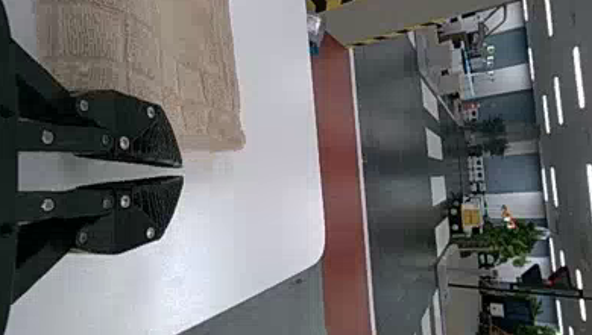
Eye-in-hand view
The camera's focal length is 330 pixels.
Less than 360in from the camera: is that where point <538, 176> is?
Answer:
No.
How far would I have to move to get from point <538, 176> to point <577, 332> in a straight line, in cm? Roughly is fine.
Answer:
Around 536cm.
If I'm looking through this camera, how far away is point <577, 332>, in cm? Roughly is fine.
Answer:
Around 856cm.
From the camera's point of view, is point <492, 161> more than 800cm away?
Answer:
Yes.
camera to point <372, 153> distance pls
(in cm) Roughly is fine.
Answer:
Around 330cm.
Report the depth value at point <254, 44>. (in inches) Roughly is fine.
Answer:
Around 14in.
